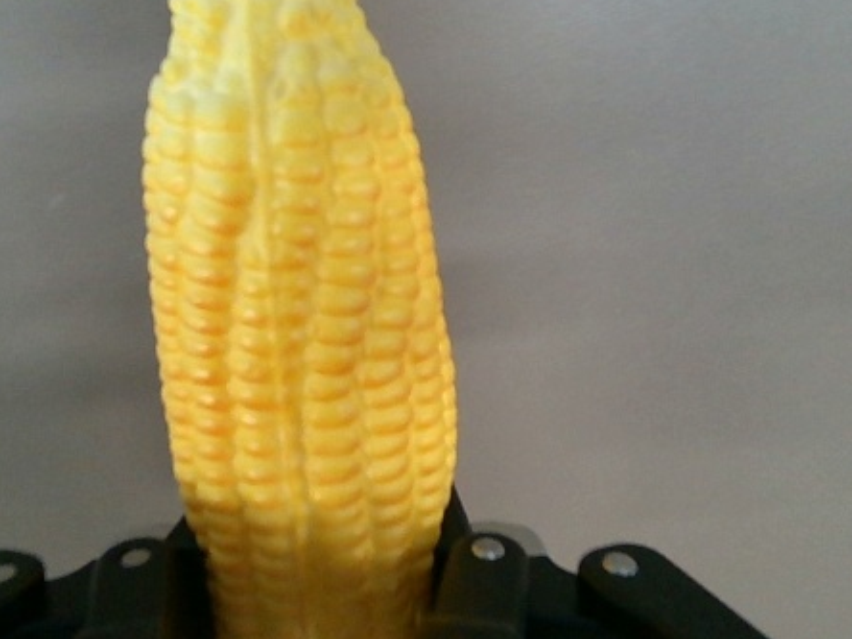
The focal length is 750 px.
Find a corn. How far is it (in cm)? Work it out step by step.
Pixel: (302, 348)
Edge pixels: (151, 262), (431, 230)
Size in pixels = √((431 − 151)² + (262 − 230)²) = 282 px
True size ≈ 4.2 cm
Depth = focal length × true size ÷ size in pixels = 750 × 4.2 ÷ 282 = 11.2 cm
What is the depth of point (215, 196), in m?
0.100
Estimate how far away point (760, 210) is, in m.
0.240
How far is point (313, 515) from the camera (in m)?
0.111
